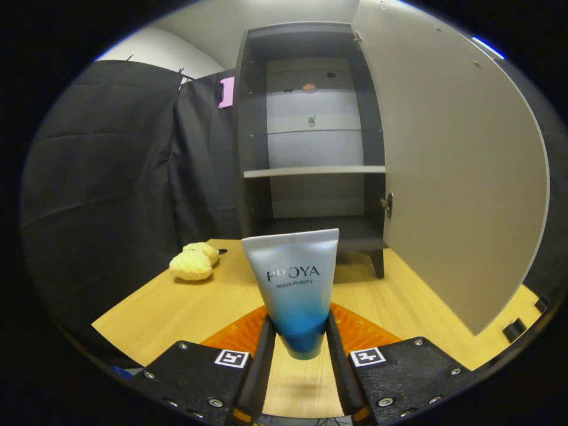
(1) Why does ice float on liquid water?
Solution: Ice floats because it is less dense than liquid water.
(2) Of the two, the point at (328, 222) and the surface at (238, 165), which one is farther back?
Solution: Seen from the camera, of the point at (328, 222) and the surface at (238, 165) the further one is the point at (328, 222).
(3) Find the depth of the wooden table at (186, 307). (Unit: inches)
Solution: The camera sees the wooden table at (186, 307) at a depth of 14.6 inches.
(4) is the silver-to-blue cosmetic tube at (296, 284) further away than 5.6 inches from cam
Reply YES or NO.
Solution: NO
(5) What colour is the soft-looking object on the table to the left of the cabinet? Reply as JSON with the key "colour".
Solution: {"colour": "yellow"}
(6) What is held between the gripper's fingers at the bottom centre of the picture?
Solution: A PROYA squeeze tube
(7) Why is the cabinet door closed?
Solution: It isn't closed; it's wide open.
(8) Tell which is farther away: the light shelf at (312, 171) or the dark cabinet at (310, 136).
Solution: Of the light shelf at (312, 171) and the dark cabinet at (310, 136), the camera is farther from the dark cabinet.
